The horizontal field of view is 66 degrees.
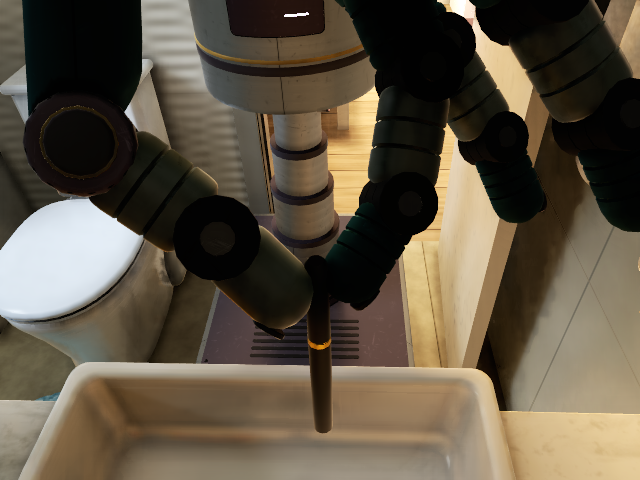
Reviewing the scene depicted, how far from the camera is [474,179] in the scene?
1.205 metres

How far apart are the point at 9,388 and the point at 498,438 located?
5.070ft

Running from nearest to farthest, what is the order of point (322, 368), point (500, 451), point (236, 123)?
point (322, 368)
point (500, 451)
point (236, 123)

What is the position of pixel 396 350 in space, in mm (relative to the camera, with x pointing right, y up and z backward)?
(188, -272, -1222)

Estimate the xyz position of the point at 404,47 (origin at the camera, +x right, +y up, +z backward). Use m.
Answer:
(0.033, 0.074, -0.192)

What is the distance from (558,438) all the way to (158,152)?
0.480 meters

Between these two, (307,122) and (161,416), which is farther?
(307,122)

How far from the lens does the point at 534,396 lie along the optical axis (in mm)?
1180

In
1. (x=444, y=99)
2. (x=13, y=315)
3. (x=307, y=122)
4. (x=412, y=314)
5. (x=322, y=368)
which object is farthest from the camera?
(x=412, y=314)

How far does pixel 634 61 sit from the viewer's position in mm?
566

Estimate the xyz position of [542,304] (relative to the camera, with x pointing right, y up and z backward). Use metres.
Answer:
(0.506, -0.147, -1.130)

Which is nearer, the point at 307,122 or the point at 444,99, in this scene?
the point at 444,99

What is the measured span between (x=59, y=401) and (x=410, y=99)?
19.90 inches

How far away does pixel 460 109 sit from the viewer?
0.245 m

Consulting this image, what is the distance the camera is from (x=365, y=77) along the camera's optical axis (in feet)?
2.900

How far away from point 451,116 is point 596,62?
85 mm

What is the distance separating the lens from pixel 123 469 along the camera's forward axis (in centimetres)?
57.6

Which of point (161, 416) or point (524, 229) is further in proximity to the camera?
point (524, 229)

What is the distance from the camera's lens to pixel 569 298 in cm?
98.9

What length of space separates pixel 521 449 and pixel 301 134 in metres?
0.729

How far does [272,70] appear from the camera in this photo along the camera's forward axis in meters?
0.808

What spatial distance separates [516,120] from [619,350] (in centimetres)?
71.7

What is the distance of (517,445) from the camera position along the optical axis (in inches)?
18.95
